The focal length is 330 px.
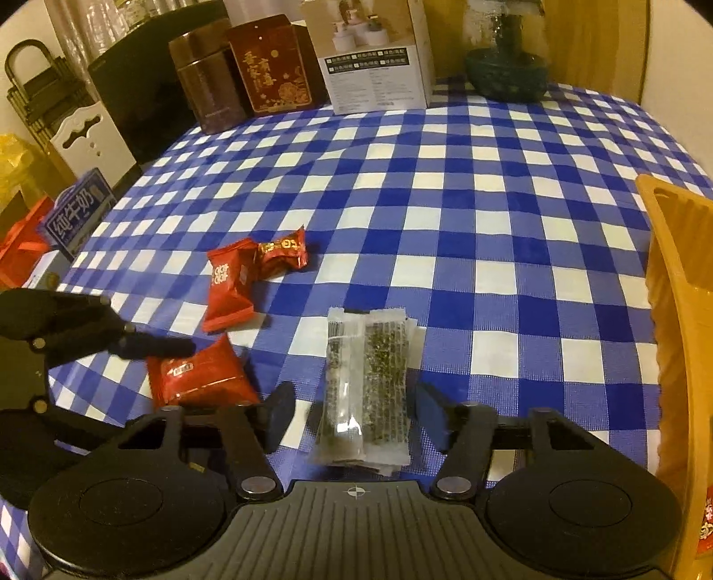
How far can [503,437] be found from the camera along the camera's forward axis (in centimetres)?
7.8

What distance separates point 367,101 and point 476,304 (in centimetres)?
34.4

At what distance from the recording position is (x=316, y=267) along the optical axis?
242mm

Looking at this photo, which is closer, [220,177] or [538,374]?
[538,374]

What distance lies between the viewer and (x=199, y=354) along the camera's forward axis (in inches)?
7.15

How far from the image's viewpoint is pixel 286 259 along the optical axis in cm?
23.9

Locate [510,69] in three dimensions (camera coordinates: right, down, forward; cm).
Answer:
(20.2, -31.1, 31.7)

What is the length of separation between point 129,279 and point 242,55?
1.216 ft

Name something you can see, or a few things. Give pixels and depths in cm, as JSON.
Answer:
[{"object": "seaweed packets", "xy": [366, 388], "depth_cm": 14.1}]

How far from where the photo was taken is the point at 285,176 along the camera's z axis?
0.333 metres

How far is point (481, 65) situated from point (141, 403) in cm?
52.8

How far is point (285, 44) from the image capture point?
14.13 inches

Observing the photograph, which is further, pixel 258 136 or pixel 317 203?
pixel 258 136

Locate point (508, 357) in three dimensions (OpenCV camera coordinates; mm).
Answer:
(85, 27, 171)

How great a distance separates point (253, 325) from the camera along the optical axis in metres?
0.222

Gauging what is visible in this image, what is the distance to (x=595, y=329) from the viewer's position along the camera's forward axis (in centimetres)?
16.6

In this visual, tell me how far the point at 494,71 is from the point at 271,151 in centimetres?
31.6

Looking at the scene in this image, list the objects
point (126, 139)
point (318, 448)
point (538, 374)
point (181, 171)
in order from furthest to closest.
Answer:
point (126, 139)
point (181, 171)
point (538, 374)
point (318, 448)
